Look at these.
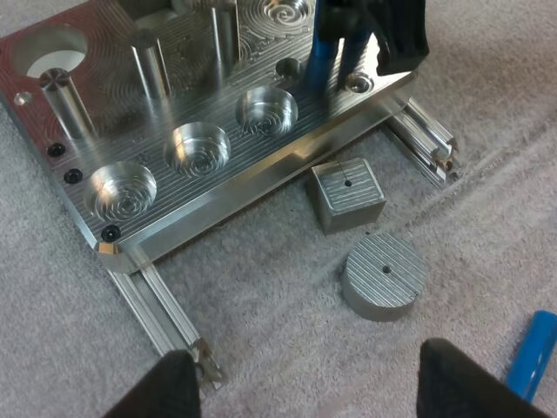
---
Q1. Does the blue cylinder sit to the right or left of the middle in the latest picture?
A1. right

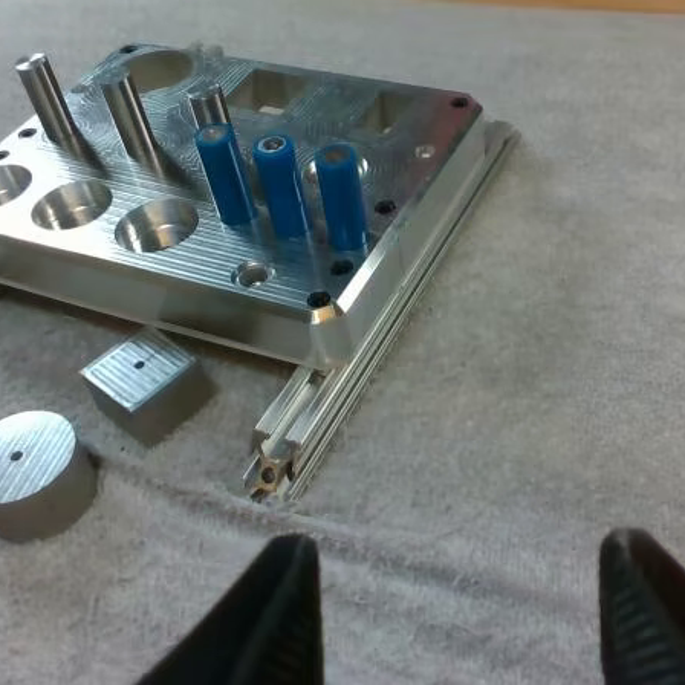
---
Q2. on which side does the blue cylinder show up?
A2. left

